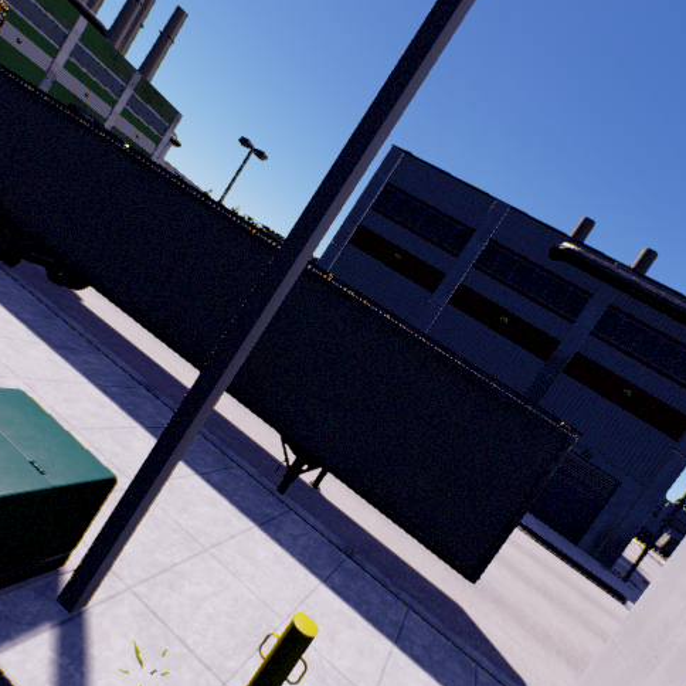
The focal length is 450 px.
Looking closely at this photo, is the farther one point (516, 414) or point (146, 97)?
point (146, 97)

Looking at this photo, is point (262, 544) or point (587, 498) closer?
point (262, 544)

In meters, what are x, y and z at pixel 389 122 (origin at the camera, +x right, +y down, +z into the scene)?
(0.36, -1.65, 3.54)

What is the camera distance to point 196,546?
17.6ft

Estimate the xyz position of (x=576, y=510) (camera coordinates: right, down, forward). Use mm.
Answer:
(13491, 9746, 24957)

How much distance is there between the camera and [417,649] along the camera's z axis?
5948 mm

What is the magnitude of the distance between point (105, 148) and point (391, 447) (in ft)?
28.5

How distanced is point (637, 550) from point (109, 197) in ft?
227

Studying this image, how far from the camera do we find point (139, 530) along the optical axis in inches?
199

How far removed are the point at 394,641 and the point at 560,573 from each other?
1447 centimetres

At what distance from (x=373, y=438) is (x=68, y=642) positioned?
4.92m

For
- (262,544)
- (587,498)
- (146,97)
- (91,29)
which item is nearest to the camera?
(262,544)

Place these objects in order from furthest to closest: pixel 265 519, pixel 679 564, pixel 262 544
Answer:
1. pixel 265 519
2. pixel 262 544
3. pixel 679 564

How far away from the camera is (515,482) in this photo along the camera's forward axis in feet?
22.2

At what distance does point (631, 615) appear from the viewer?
2761 millimetres

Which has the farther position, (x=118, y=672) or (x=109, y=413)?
(x=109, y=413)

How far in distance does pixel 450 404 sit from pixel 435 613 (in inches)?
156

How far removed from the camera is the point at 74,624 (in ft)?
11.7

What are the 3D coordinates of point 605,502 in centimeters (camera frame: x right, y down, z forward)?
(1489, 906, 2439)

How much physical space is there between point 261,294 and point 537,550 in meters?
19.5

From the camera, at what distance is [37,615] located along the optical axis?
3481 millimetres

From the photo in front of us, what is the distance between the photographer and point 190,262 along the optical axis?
29.9 feet

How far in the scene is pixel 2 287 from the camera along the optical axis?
956 cm
